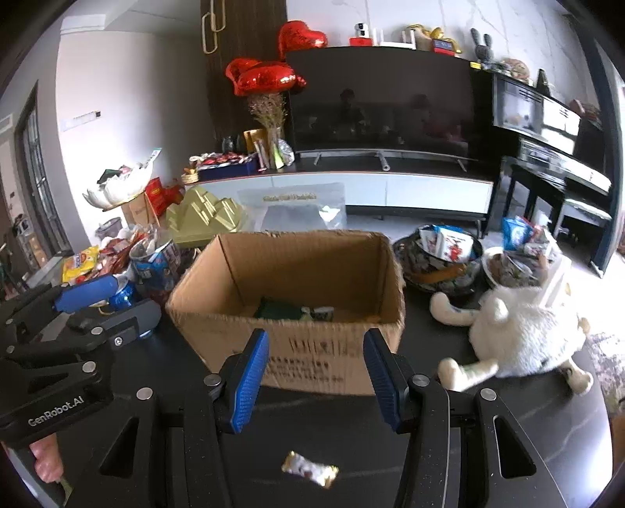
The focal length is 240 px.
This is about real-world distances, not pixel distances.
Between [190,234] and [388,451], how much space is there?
49.8cm

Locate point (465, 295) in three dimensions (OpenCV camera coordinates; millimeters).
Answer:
(279, 50, 386)

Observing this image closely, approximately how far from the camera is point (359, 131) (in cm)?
132.0

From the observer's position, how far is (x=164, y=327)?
38.3cm

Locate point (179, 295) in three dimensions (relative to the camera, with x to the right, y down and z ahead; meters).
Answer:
(-0.152, 0.029, 0.237)

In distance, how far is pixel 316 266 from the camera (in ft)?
1.086

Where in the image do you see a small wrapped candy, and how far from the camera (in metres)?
(310, 468), 0.194 metres

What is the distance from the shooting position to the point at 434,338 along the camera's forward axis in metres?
0.328

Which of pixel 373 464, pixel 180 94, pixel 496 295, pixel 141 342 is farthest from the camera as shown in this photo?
pixel 180 94

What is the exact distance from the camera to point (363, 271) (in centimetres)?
32.4

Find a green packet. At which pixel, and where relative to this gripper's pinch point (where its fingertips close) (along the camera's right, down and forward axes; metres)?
(279, 311), offset (-0.058, 0.029, 0.240)

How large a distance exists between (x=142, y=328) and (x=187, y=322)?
0.373 feet

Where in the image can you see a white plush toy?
(523, 328)

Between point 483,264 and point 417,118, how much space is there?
123.3cm

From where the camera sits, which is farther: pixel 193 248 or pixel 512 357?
pixel 193 248

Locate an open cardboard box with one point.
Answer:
[297, 273]

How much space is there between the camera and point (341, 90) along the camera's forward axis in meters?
1.157

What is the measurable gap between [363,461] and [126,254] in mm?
526

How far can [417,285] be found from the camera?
402 mm

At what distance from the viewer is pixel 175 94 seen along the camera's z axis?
2.010m

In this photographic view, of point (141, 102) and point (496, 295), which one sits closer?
point (496, 295)
